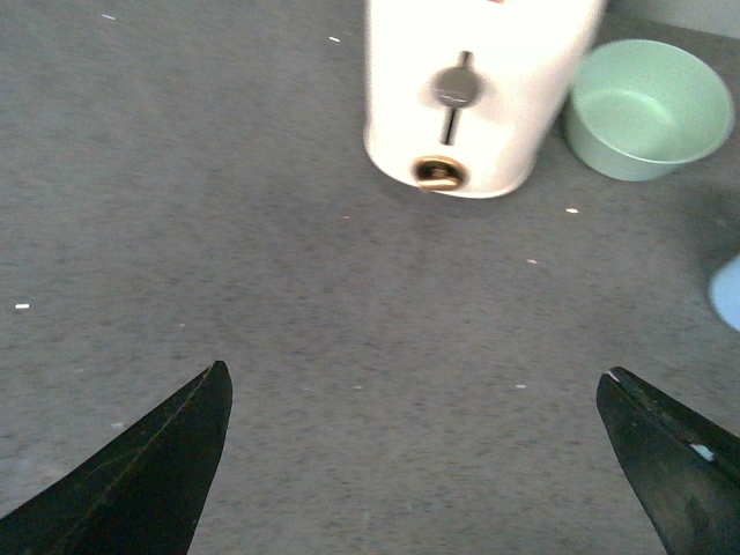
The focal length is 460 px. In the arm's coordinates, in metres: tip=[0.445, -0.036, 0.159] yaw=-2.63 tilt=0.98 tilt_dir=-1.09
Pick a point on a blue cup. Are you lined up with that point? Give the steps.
Blue cup: pixel (727, 295)
Going straight down, the gripper lands at: (358, 465)
Offset right in the picture ~ 0.256 m
Offset up in the picture ~ 0.111 m
Picture right, in the arm's axes = (cos(yaw), sin(yaw)) = (cos(-2.63), sin(-2.63)) = (-0.872, -0.490)
Picture up, in the arm's axes = (-sin(yaw), cos(yaw)) = (0.490, -0.872)
Move = offset right * picture right + offset up * picture up = 0.256 * (-0.872, -0.490) + 0.111 * (0.490, -0.872) = (-0.169, -0.222) m
Target = tip + move = (0.445, -0.036) + (-0.169, -0.222) = (0.276, -0.258) m
Length of the move = sqrt((-0.169)**2 + (-0.222)**2) = 0.279 m
Lined up (within 0.02 m)? 0.279 >= 0.02, so no
